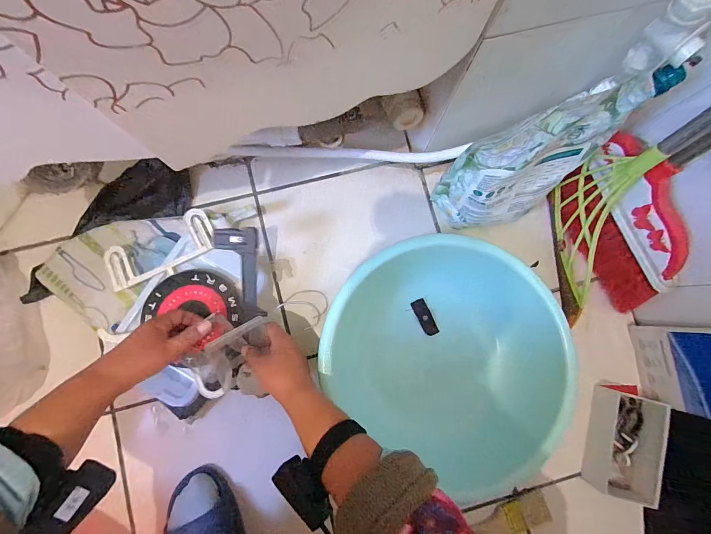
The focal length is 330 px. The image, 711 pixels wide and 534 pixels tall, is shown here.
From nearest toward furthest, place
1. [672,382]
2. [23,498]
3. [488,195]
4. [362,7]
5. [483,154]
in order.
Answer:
1. [362,7]
2. [23,498]
3. [483,154]
4. [488,195]
5. [672,382]

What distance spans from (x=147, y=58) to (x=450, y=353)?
583mm

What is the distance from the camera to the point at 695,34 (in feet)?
1.05

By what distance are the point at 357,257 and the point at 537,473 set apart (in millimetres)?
471

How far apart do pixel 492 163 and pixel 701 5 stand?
21.2cm

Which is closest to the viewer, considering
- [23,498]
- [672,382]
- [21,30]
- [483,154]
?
[21,30]

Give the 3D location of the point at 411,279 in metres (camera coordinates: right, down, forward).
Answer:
(0.100, 0.022, 0.592)

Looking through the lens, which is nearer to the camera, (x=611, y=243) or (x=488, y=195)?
(x=488, y=195)

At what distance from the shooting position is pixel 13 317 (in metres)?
0.54

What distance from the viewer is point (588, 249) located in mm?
541

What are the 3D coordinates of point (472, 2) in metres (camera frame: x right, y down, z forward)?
(0.079, -0.178, 0.224)

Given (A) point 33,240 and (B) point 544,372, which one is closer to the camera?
(B) point 544,372

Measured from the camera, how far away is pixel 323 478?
0.34 metres

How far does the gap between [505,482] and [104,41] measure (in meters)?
0.74

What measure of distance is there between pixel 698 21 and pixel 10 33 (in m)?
0.52

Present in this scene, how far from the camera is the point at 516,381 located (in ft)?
1.82

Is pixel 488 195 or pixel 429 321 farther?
pixel 429 321

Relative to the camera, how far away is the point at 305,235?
596 millimetres

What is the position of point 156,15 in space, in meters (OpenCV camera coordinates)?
(-0.095, -0.120, 0.158)

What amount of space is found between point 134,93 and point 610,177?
1.931 feet

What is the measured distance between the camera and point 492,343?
0.57 meters

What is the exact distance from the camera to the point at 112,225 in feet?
1.83

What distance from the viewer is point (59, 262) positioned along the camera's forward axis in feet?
1.81
